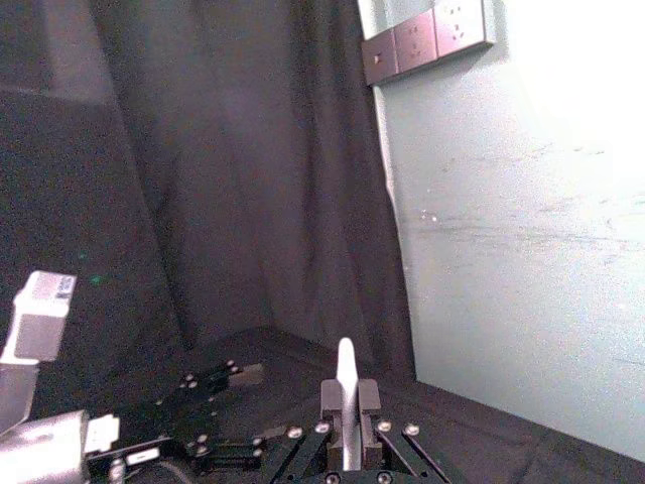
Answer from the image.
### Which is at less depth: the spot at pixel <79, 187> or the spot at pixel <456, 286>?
the spot at pixel <79, 187>

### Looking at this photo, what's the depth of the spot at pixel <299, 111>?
approximately 829 mm

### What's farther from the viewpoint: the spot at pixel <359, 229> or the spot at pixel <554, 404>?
the spot at pixel <359, 229>

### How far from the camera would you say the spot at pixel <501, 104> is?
approximately 679 mm

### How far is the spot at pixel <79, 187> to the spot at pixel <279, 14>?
approximately 501 mm

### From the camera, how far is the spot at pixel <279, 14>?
approximately 787 mm

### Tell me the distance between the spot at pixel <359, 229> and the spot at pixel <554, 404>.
approximately 503 mm

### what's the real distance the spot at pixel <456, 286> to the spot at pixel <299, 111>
approximately 491 mm

